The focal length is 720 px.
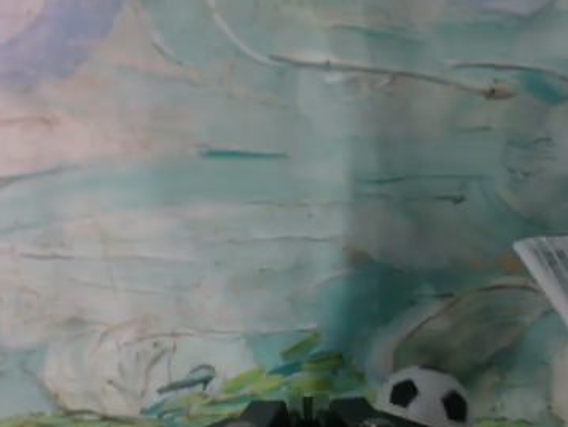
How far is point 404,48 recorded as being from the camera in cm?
21.7

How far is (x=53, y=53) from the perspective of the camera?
220 mm

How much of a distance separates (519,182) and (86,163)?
14.0 cm

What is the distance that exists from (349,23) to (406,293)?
9.4cm

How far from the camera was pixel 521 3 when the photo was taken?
21.1 cm

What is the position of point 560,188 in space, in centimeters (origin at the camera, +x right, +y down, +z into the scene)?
(9.1, -0.8, 23.3)

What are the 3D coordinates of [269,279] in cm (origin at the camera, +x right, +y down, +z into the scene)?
(-0.5, 2.3, 24.7)

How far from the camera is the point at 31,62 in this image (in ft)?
0.73

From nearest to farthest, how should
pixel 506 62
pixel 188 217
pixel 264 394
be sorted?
pixel 506 62
pixel 188 217
pixel 264 394

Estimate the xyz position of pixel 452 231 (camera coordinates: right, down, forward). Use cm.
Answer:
(5.7, 0.6, 23.9)

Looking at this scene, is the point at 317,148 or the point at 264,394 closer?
the point at 317,148

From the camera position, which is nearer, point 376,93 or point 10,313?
point 376,93

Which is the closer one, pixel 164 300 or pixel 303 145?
pixel 303 145

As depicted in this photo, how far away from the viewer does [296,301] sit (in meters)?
0.25

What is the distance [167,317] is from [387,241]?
81mm

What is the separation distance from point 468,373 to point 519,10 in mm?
128

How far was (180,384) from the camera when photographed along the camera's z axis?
10.38 inches

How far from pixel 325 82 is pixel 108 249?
0.299ft

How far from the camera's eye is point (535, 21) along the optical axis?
213 mm

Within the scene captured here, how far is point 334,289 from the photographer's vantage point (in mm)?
248

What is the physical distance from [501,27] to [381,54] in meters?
0.04

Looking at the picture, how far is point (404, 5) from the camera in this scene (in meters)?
0.21

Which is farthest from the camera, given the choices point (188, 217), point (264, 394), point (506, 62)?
point (264, 394)
